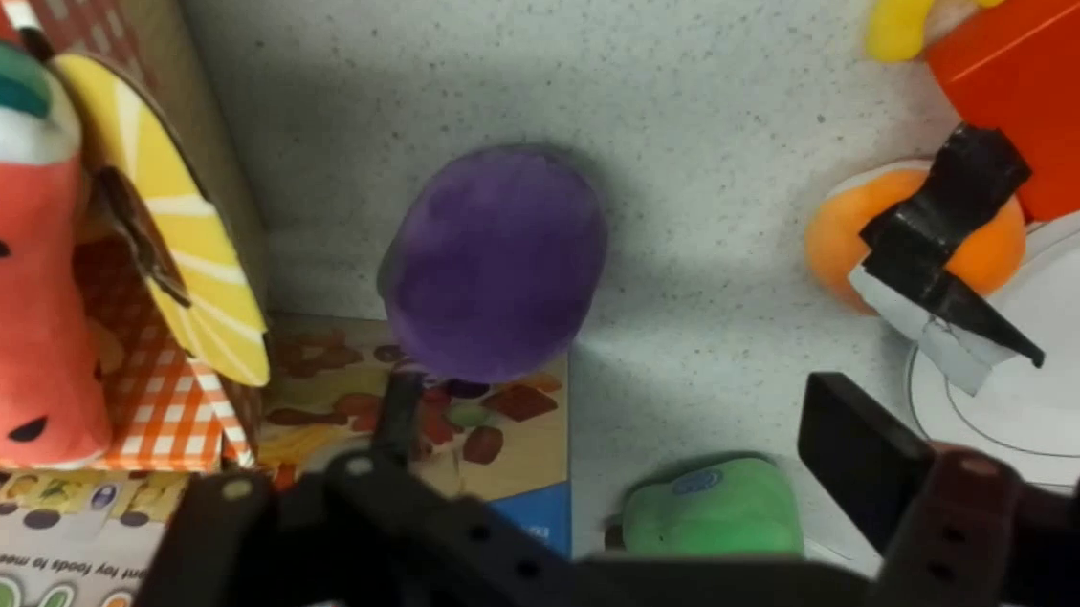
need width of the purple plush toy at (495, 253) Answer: ~64 mm
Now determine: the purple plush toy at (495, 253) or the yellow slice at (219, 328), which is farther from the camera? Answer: The purple plush toy
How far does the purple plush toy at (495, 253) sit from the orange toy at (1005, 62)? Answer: ~143 mm
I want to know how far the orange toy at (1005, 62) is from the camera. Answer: ~183 mm
